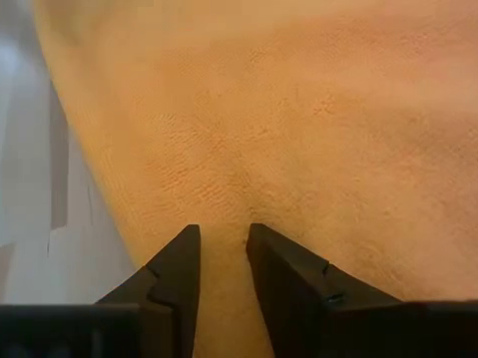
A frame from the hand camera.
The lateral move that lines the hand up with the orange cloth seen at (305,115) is 0.03 metres to the right.
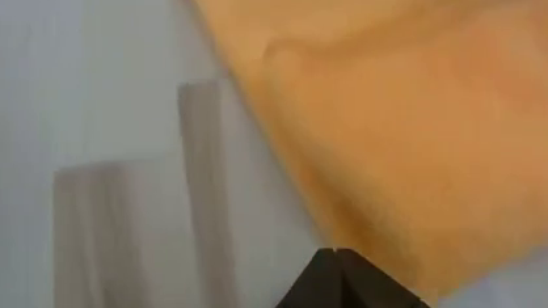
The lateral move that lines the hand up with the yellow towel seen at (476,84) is 0.05 metres to the right.
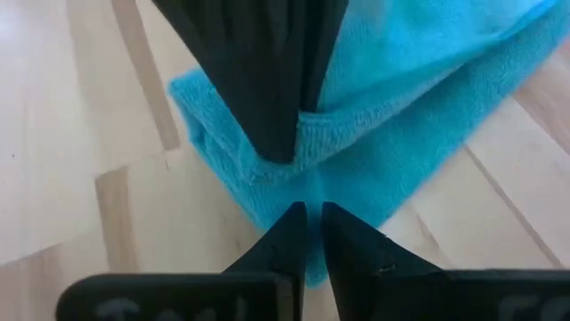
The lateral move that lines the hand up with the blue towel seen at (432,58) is 0.07 metres to the right.
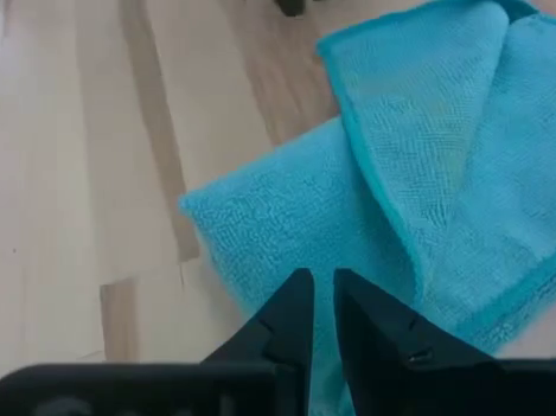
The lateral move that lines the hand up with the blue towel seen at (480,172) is 0.07 metres to the right.
